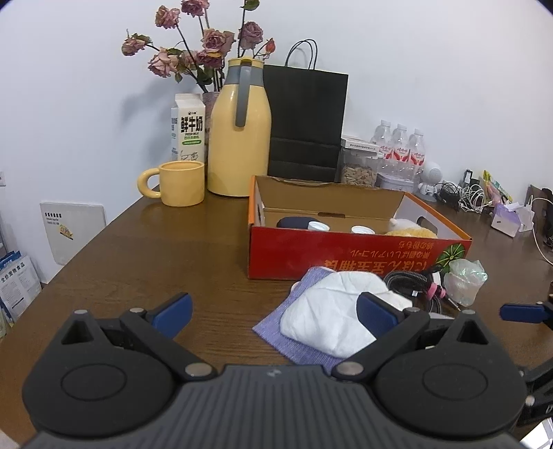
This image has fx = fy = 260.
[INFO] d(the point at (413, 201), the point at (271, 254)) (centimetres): 35.1
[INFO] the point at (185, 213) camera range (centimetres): 46.6
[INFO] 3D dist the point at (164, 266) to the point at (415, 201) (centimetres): 46.3
